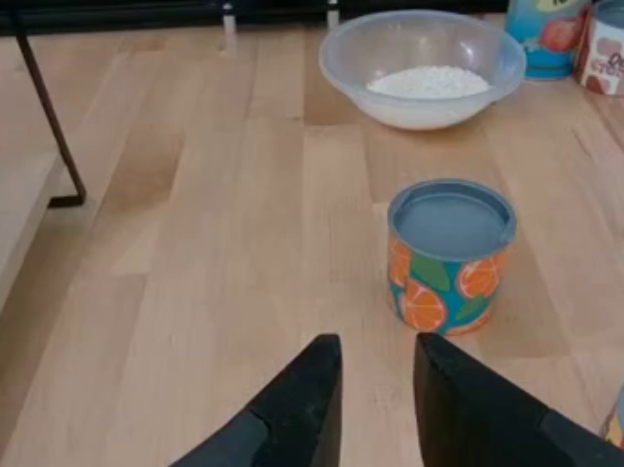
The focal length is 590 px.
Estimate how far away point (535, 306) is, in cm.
32.9
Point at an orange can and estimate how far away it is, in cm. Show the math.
Location: (450, 257)
Edge pixels: (452, 178), (452, 333)
Apparent size = 333 - 178 = 155 px
Real size: about 8.3 cm
Distance = focal length * real size / apparent size = 590 * 8.3 / 155 = 31.6 cm
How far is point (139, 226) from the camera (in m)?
0.390
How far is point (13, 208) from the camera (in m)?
0.339
